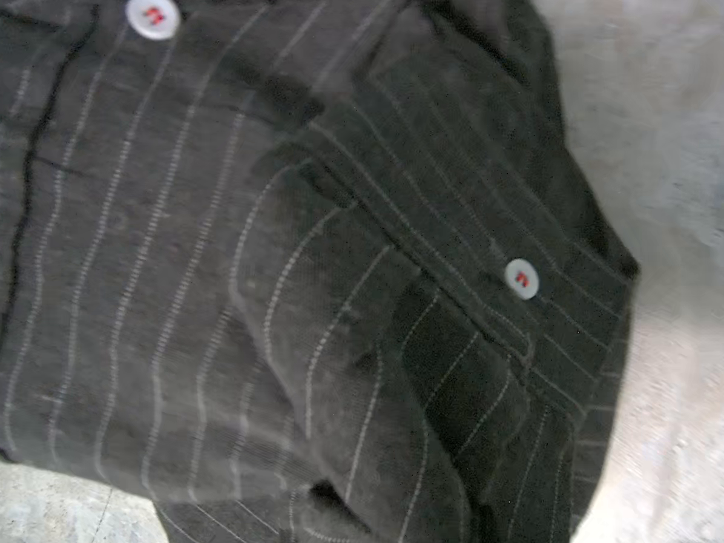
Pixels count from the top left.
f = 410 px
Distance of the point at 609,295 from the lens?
0.131 m or so.
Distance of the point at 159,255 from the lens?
0.124 m or so.
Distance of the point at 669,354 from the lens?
0.135 m or so.
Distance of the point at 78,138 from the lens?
0.134 m or so.
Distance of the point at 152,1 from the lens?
0.136 m or so.
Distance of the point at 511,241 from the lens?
0.125 m or so.
